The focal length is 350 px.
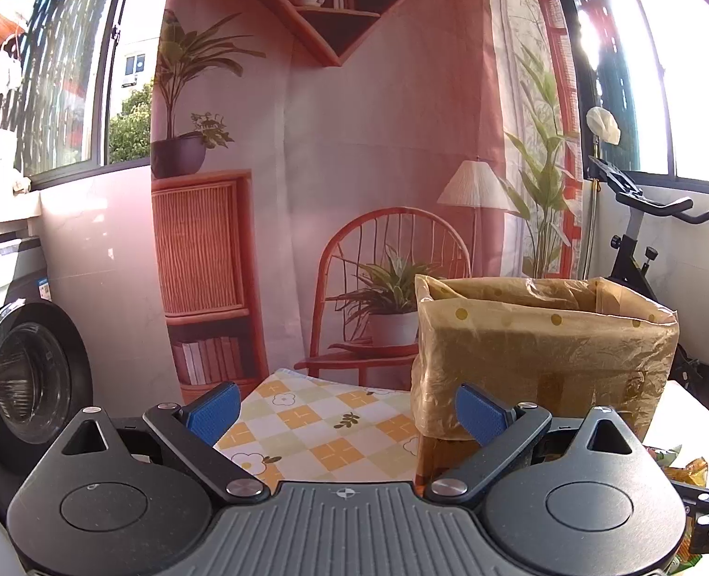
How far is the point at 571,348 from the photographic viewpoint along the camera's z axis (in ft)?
0.892

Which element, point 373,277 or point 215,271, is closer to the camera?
point 215,271

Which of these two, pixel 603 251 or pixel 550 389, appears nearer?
pixel 550 389

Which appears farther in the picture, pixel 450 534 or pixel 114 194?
pixel 114 194

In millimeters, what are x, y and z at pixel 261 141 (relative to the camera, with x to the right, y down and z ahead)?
(-185, -297, 638)

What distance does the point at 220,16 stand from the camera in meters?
0.539

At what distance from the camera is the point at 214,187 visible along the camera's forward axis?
0.626 meters

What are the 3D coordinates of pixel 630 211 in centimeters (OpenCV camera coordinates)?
(104.2, -30.4, 97.9)

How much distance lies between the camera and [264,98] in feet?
2.035

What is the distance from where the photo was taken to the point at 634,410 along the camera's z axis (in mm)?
272

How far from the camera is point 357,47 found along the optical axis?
64.8cm

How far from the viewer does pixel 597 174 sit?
3.458 feet

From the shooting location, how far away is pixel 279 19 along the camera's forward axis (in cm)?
58.1

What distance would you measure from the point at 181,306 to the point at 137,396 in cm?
60.2

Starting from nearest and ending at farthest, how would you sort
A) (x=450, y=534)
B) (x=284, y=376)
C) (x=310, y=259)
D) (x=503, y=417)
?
(x=450, y=534), (x=503, y=417), (x=284, y=376), (x=310, y=259)

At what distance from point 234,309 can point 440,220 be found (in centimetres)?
51.3

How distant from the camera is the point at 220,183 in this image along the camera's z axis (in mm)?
628

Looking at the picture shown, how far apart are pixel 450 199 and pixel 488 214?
12.9 centimetres

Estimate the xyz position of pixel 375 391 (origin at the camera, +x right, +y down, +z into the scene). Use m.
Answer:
(0.039, 0.185, 0.604)

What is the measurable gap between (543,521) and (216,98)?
0.755m

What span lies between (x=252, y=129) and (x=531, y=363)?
0.633 metres

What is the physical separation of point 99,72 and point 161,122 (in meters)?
0.706

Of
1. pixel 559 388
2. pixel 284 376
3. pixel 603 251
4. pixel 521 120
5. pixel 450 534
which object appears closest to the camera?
pixel 450 534
